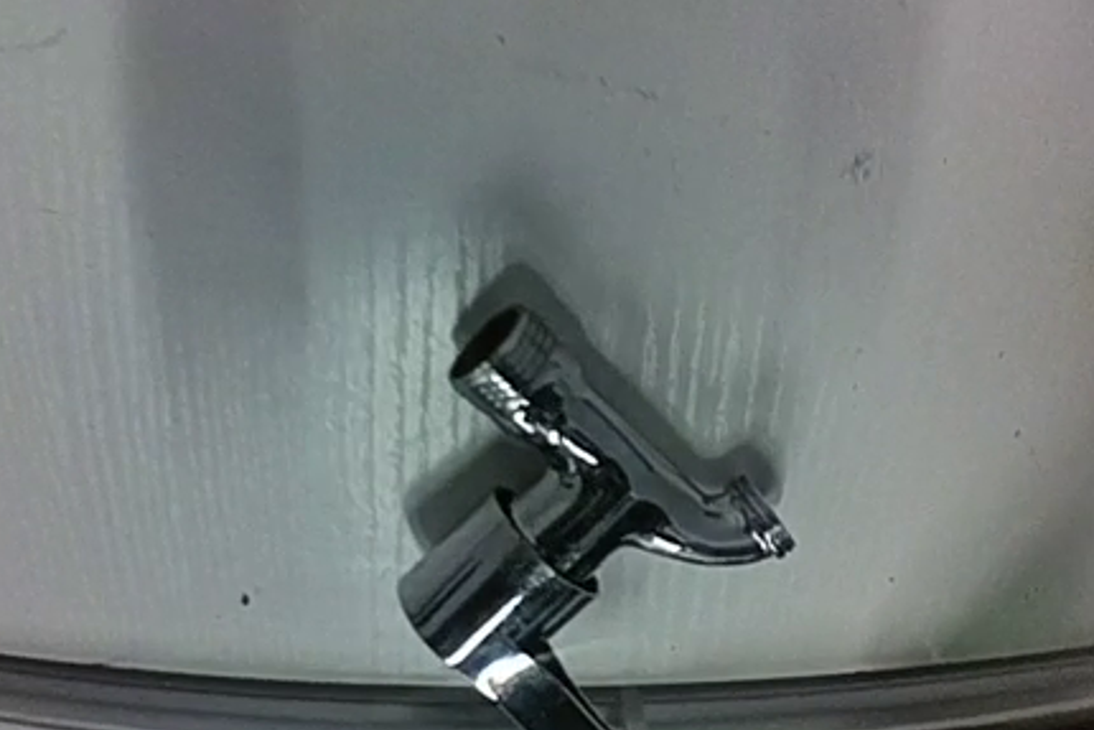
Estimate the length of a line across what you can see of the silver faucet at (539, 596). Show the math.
Physical span ≈ 5.8 cm
Edge pixels: (474, 680), (656, 448)
Apparent span = √((656 − 474)² + (680 − 448)²) = 295 px
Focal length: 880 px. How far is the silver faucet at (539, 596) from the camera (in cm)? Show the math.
Depth = focal length × physical span ÷ apparent span = 880 × 5.8 ÷ 295 = 17.3 cm
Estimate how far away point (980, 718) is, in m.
0.223
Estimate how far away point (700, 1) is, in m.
0.142
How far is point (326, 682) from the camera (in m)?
0.207
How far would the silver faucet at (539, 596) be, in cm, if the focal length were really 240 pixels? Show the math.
Depth = focal length × physical span ÷ apparent span = 240 × 5.8 ÷ 295 = 4.7 cm
